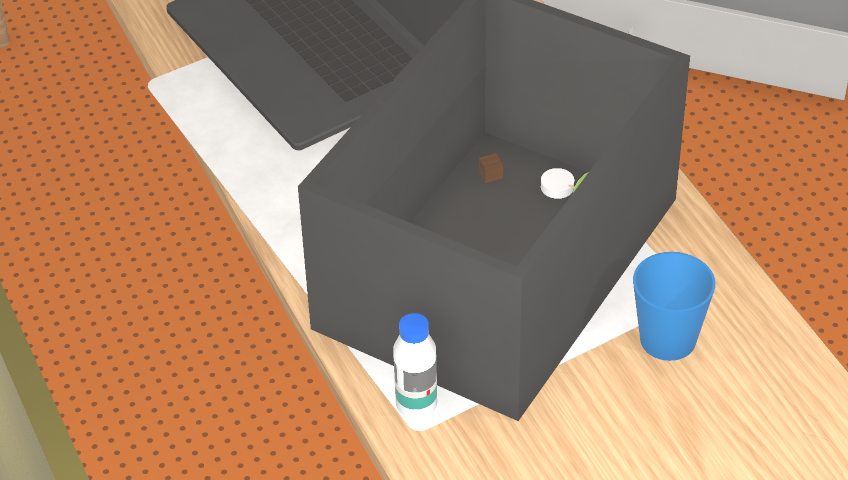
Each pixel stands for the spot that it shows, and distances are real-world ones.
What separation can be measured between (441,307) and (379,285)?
7.5 centimetres

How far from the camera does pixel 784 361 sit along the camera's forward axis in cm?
213.3

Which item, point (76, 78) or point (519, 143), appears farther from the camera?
point (76, 78)

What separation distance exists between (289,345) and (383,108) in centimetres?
93.6

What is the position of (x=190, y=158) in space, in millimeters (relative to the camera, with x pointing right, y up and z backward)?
(-385, 134, -3266)

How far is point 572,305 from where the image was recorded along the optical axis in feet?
6.894

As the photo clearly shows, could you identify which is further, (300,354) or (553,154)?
(300,354)

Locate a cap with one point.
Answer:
(557, 183)

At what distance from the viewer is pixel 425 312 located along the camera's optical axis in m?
2.043

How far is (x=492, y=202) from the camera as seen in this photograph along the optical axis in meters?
2.305

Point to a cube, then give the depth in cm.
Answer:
[490,168], 231.3 cm

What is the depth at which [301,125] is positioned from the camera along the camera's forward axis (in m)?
2.389

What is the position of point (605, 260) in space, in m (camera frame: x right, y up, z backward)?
(0.197, -0.022, -2.147)

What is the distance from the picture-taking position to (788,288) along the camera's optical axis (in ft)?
9.970

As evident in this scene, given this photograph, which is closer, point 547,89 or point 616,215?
point 616,215

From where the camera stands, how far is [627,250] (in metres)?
2.208

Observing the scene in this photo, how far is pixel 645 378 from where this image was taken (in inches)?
83.48

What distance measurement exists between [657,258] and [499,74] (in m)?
0.327

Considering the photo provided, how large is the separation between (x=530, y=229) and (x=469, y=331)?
280mm
